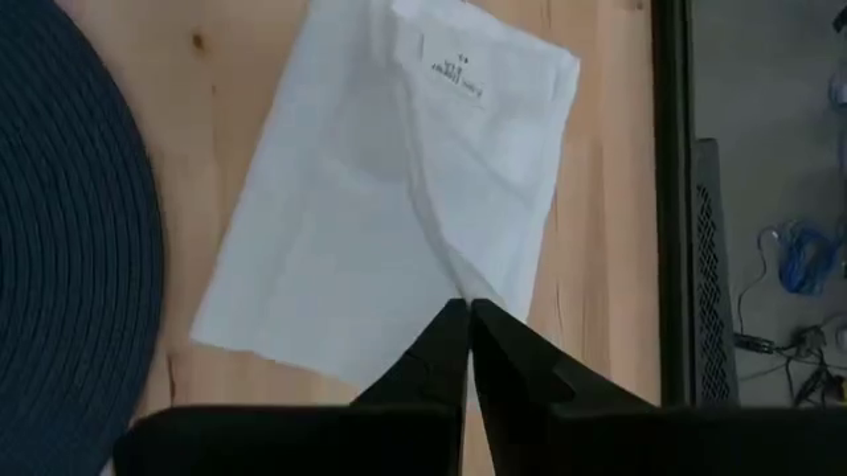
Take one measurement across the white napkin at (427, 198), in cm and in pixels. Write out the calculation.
Physical size ≈ 18.8 cm
Endpoints: (257, 151), (541, 231)
Size in the image = √((541 − 257)² + (231 − 151)²) = 295 px
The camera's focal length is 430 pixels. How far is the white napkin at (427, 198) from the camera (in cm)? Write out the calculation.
Depth = focal length × physical size / size in the image = 430 × 18.8 / 295 = 27.4 cm
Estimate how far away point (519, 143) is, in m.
0.287
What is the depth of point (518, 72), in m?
0.288
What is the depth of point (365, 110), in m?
0.254
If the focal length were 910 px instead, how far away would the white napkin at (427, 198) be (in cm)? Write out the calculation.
Depth = focal length × physical size / size in the image = 910 × 18.8 / 295 = 58.0 cm
